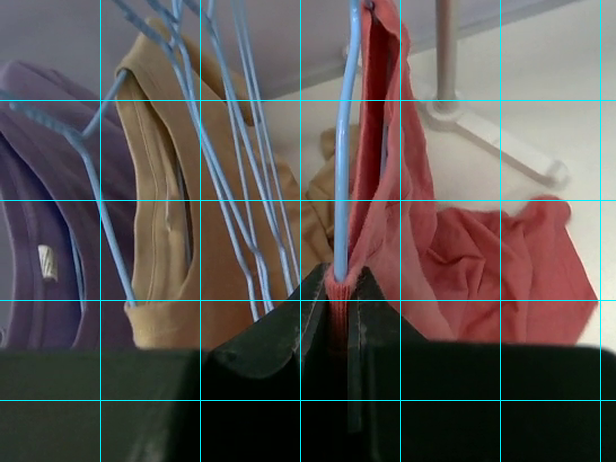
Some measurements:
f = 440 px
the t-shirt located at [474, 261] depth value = 0.53 m
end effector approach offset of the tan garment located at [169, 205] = 0.14 m
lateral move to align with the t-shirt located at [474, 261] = right: 0.15 m
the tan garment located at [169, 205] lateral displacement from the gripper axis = left: 0.14 m
